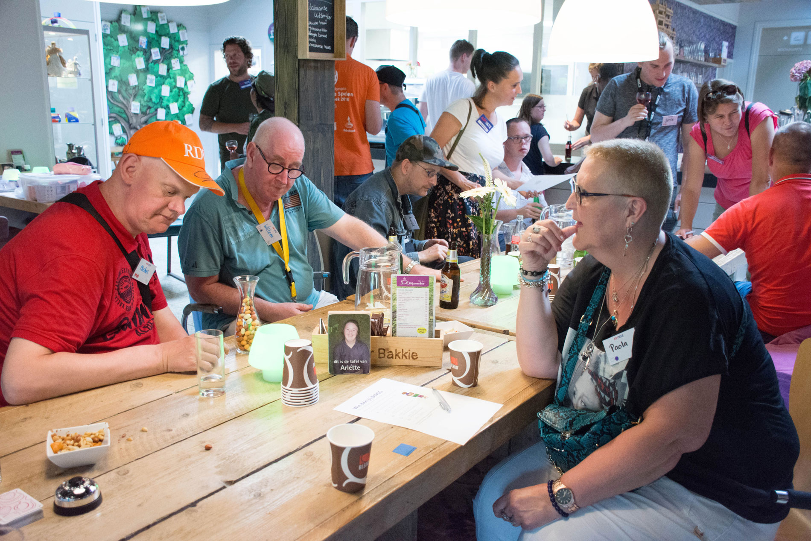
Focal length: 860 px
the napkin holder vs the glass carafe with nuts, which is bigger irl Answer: the napkin holder
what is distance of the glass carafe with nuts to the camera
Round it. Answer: roughly 7 feet
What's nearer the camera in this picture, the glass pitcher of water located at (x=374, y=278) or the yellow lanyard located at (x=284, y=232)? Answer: the glass pitcher of water
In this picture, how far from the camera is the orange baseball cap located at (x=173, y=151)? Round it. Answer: roughly 6 feet
